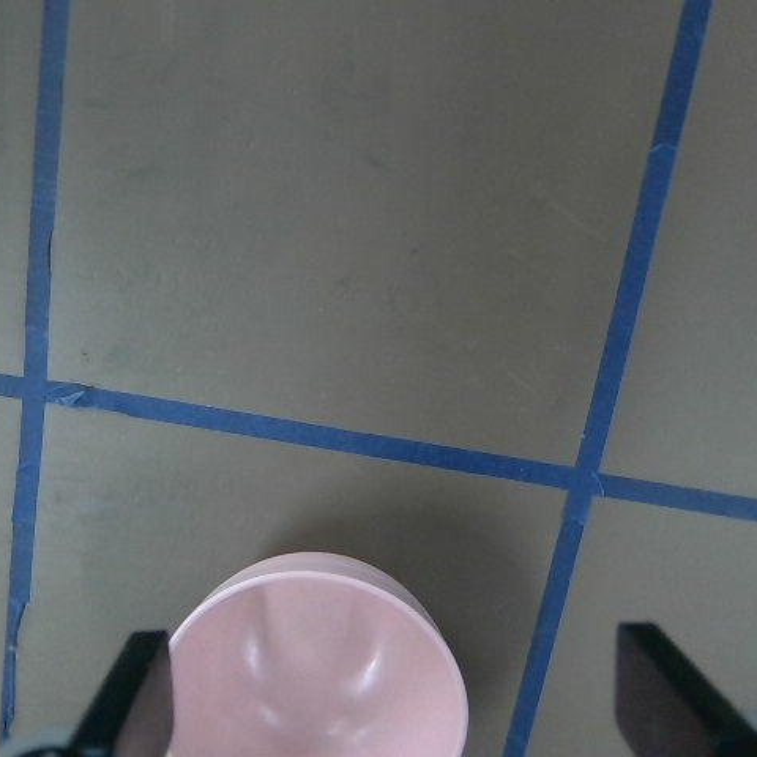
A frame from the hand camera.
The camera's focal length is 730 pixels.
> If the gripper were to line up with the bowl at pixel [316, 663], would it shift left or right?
Horizontally, the bowl at pixel [316, 663] is offset from the gripper to the left.
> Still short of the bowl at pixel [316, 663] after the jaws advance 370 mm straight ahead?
no
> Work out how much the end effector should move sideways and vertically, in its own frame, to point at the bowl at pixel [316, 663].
The in-plane displacement from the gripper axis to the bowl at pixel [316, 663] amounts to 22 mm left and 86 mm down.
